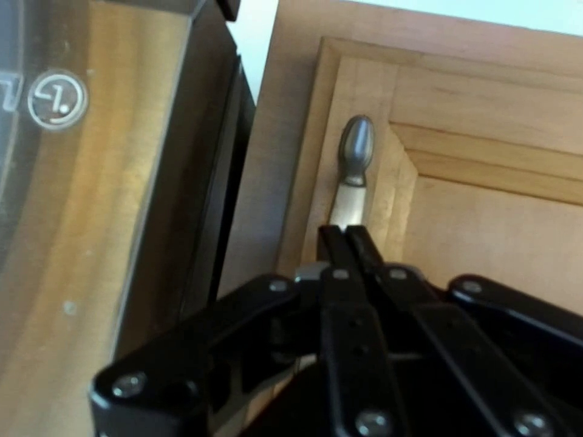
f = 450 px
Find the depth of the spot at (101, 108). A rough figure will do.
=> roughly 13 cm
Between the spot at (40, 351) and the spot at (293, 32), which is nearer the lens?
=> the spot at (40, 351)
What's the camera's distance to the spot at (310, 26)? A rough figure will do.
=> roughly 23 cm
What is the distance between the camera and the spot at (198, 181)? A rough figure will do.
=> roughly 16 cm
